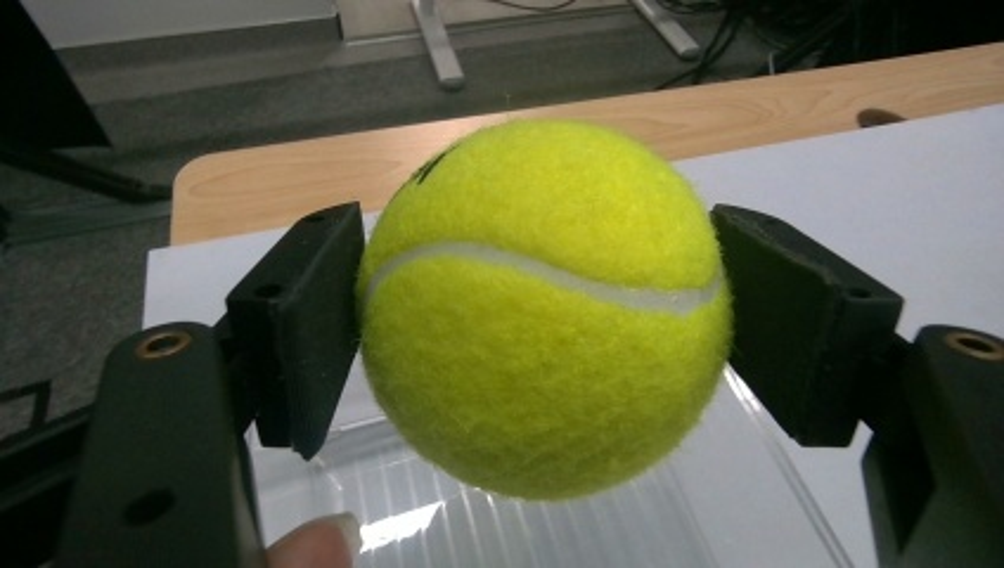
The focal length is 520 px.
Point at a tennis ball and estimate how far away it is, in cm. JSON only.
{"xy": [541, 292], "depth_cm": 7.6}
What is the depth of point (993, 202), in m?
0.35
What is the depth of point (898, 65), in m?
0.49
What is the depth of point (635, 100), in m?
0.43
